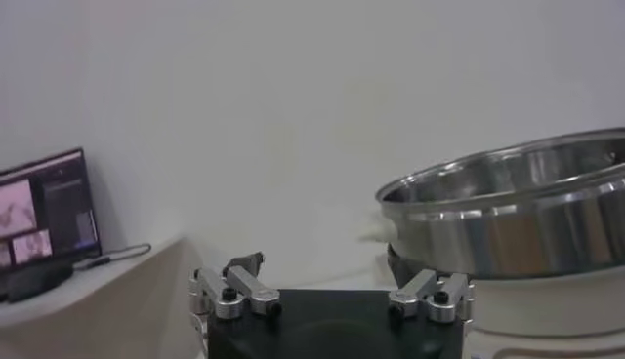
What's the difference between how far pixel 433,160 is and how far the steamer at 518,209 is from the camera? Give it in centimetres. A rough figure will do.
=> 42cm
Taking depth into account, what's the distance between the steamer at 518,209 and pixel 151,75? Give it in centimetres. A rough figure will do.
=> 81cm
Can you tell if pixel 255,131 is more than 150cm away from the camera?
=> No
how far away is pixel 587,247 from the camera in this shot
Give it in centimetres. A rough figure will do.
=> 26cm
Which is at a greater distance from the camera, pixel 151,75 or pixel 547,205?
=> Pixel 151,75
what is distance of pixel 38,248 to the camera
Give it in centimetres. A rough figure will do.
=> 82cm
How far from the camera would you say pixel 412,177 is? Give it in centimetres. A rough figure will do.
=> 50cm
